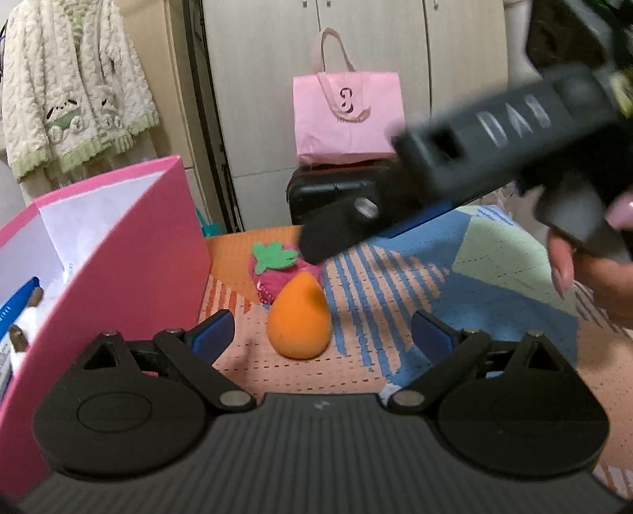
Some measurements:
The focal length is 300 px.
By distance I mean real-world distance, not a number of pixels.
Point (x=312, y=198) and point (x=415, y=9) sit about 718 mm from each other.
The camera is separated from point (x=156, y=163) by 218 mm.
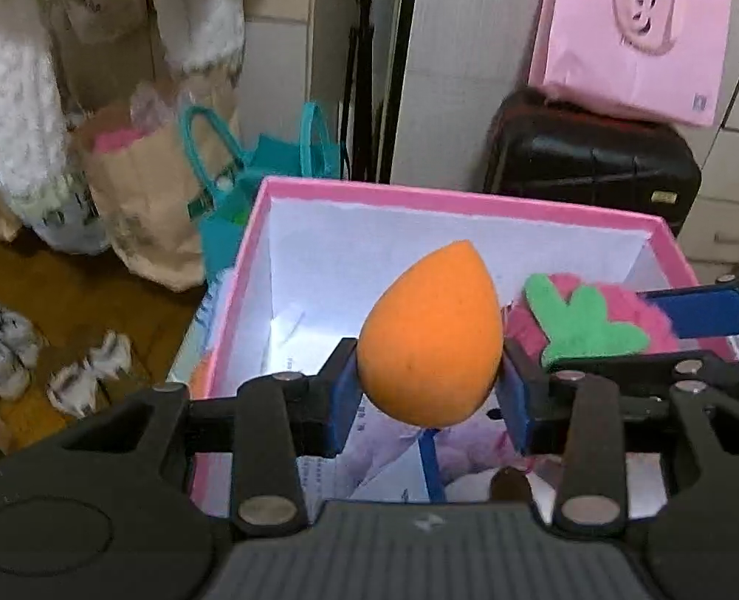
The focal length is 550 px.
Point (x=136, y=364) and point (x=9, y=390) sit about 298 mm from each other.
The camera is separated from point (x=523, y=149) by 807 mm.
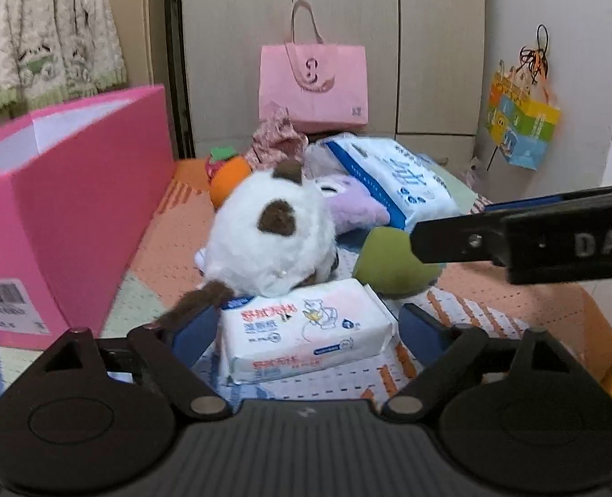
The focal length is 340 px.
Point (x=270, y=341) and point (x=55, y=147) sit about 143 mm from each other.
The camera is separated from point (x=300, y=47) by 870 mm.
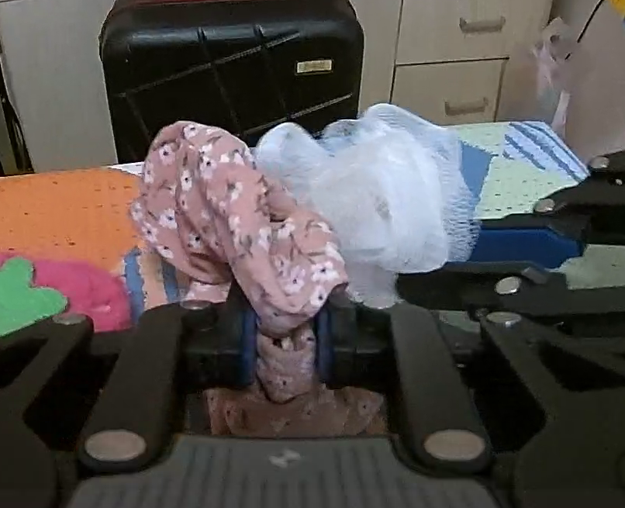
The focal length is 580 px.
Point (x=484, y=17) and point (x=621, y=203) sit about 984 mm from each other.
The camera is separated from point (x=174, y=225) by 149 mm.
